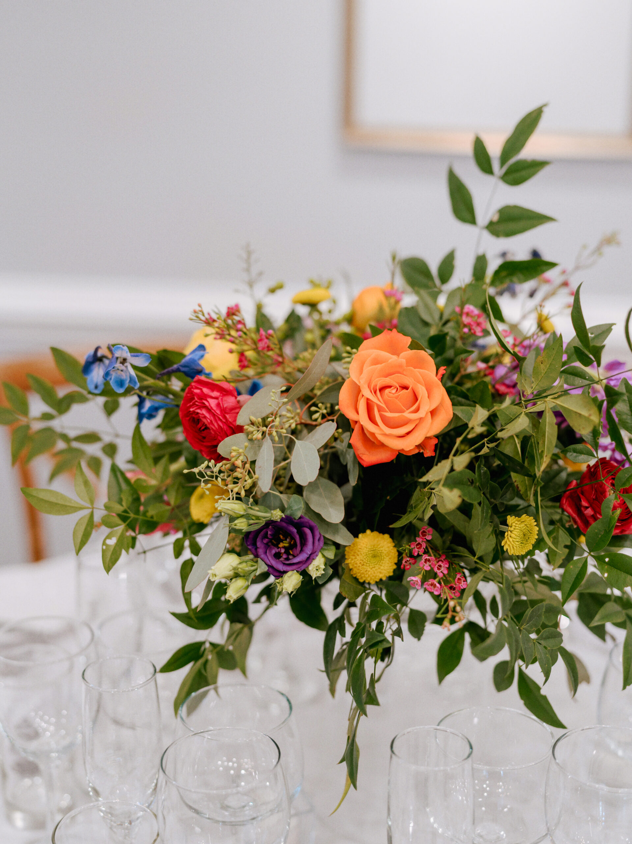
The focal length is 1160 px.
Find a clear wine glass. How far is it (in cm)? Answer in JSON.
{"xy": [122, 729], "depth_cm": 73.2}
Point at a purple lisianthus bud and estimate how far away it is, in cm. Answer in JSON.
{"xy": [285, 544], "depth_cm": 68.5}
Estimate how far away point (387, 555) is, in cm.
71.1
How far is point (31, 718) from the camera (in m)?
0.800
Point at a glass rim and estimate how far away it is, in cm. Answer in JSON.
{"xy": [209, 736], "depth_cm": 70.0}
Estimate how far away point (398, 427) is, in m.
0.670
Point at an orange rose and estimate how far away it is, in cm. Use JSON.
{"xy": [394, 399], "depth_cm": 67.1}
